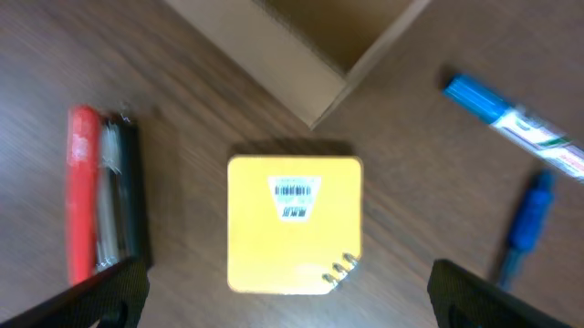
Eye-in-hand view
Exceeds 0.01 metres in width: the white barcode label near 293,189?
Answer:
Yes
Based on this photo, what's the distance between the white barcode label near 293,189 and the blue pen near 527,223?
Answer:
approx 0.152 metres
